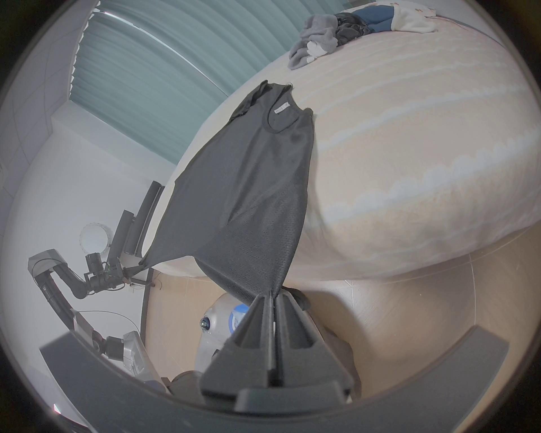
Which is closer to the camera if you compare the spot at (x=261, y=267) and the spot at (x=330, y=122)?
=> spot at (x=261, y=267)
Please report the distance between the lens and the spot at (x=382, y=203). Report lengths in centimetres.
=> 9.3
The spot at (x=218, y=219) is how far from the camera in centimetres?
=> 21.2
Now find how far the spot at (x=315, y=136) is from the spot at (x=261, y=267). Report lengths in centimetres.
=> 15.3
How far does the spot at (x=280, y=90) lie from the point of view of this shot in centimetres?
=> 27.7
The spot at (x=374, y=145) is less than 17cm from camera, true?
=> Yes.
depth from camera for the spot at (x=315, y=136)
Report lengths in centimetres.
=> 15.4
